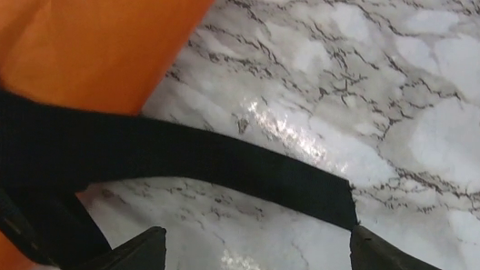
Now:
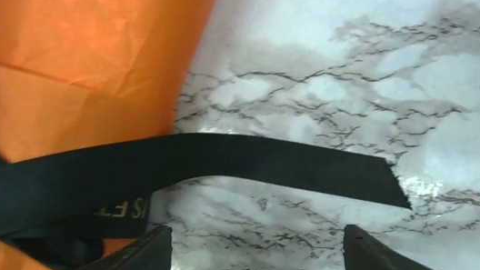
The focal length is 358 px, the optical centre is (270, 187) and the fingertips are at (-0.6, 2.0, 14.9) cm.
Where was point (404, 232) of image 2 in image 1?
[370, 199]
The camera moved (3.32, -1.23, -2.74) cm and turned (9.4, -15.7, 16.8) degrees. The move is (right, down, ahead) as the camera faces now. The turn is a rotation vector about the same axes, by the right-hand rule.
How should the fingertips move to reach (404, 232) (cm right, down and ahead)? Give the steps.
Same point in image 1: (370, 199)
Lens distortion: small
Corrected for the turn = (370, 199) rotated by (-9.4, 15.7, -16.8) degrees = (497, 214)
Shift in x = 497 - 404 = 93 px
Pixels from centre = 497 - 270 = 227 px
Depth = (focal length × move right - pixels from centre × move ahead) / shift = (358 × 3.32 - 227 × (-2.74)) / 93 = (1188.56 - (-621.98)) / 93 = 1810.54 / 93 = 19.5 cm
Right of the camera = (x - centre x) × depth / focal length = (404 - 270) × 19.5 / 358 = 7.3 cm
Down from the camera = (y - centre y) × depth / focal length = (232 - 187) × 19.5 / 358 = 2.5 cm
Offset = (right, down, depth) - fingertips = (7.3, 2.5, 19.5) - (-0.6, 2.0, 14.9) = (7.9, 0.5, 4.6) cm
Is that point where the fingertips would close? no
